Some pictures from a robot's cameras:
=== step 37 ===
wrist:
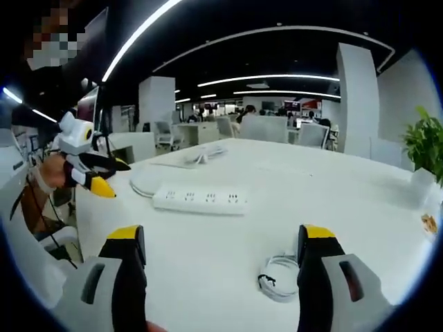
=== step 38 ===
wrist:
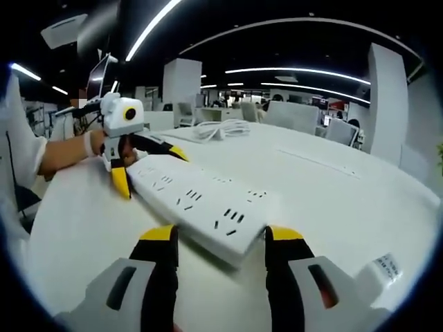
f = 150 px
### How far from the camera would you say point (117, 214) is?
5.5 in

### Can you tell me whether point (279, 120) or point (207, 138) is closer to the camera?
point (207, 138)

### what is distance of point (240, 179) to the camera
9.4 in

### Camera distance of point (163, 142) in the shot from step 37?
126.2 in

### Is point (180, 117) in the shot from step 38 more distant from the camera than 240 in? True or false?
false

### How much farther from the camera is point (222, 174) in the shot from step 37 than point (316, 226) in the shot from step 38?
14.4 in

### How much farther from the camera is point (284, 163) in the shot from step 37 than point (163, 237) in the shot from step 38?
20.6 in

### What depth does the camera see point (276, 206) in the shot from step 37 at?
12.2 in

